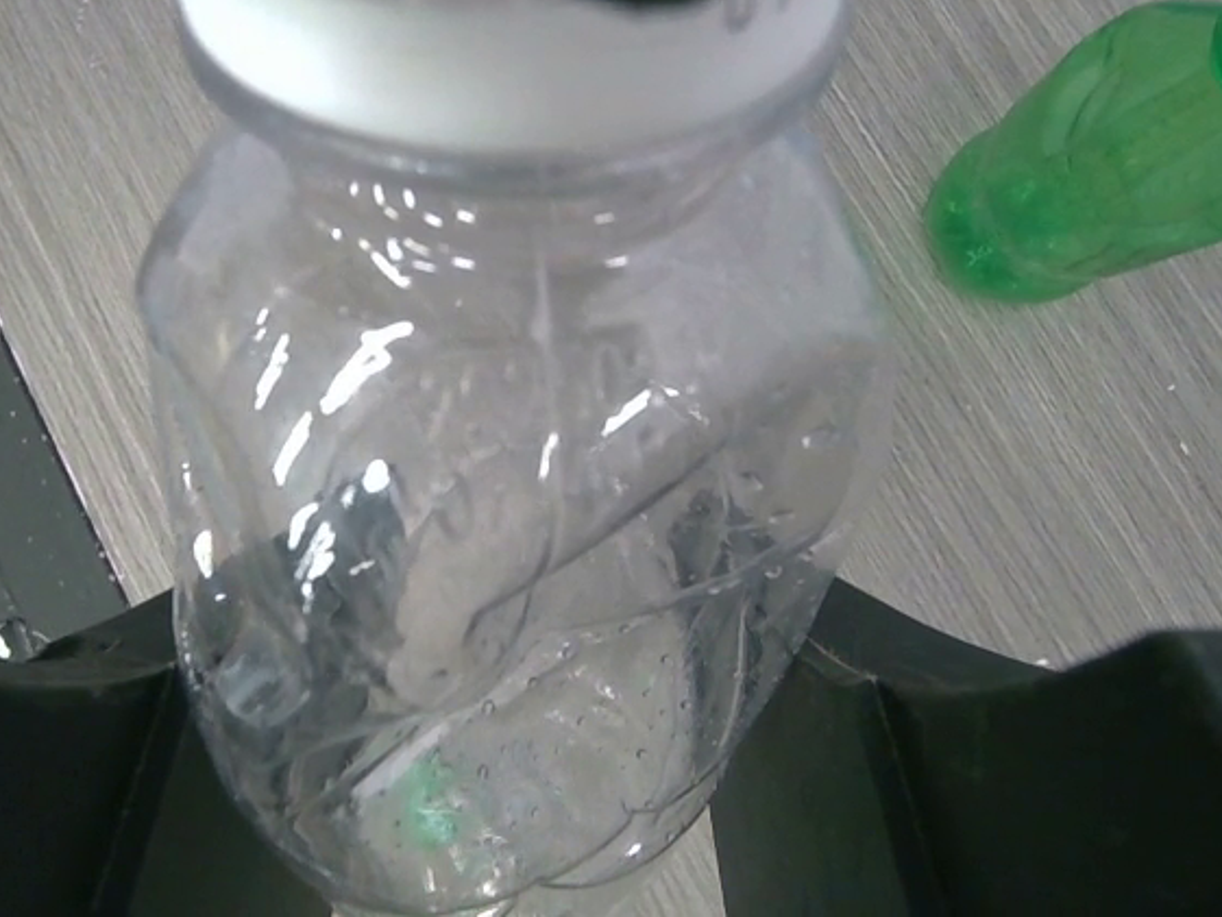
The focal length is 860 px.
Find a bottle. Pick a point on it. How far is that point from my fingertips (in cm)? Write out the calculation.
Where the fingertips would meet: pixel (531, 496), depth ≈ 14.9 cm
Bottle: pixel (1107, 175), depth ≈ 20.0 cm
Forward = object depth - fingertip depth = 20.0 - 14.9 = 5.1 cm
Right of the fingertips ≈ 13.5 cm
Down from the fingertips ≈ -7.0 cm
Straight-line distance = √(forward² + right² + down²) = √(5.1² + 13.5² + (-7.0)²) = 16.0 cm
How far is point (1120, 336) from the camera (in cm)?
30.2
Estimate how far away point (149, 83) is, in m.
0.341
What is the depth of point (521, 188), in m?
0.350
